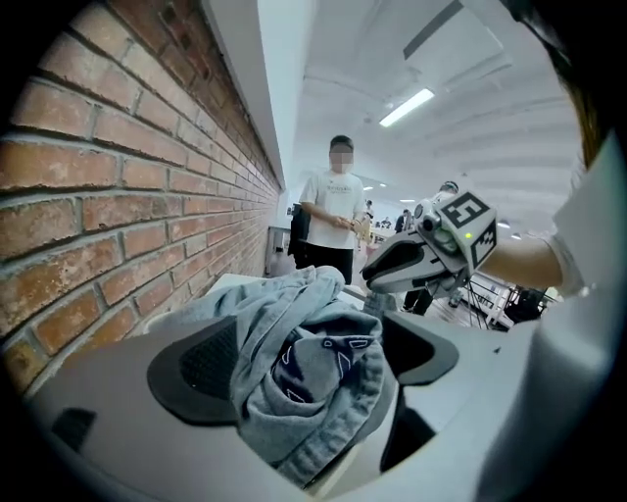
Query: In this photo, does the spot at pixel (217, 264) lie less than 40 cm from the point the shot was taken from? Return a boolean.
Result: False
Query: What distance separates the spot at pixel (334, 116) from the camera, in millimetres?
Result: 2372 mm
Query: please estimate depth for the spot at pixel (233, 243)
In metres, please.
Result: 0.719 m
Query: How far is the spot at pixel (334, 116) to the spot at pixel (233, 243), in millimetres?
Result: 3201 mm
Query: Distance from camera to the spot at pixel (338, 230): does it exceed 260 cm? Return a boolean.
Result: False
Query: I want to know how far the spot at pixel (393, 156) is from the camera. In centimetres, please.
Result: 308.5 cm
